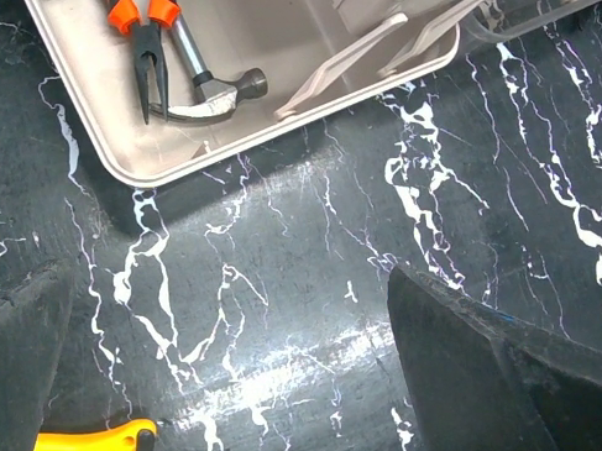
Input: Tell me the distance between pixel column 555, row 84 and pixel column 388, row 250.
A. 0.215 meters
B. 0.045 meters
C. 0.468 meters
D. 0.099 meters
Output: A
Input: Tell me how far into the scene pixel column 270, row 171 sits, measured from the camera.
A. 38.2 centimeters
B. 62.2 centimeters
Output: A
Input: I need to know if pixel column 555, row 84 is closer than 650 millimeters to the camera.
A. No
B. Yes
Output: B
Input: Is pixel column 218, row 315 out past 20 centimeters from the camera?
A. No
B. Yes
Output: B
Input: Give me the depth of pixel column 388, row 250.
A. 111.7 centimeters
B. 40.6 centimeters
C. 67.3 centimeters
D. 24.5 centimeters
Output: B
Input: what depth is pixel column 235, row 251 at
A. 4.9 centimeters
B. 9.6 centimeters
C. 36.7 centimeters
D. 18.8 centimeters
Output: C
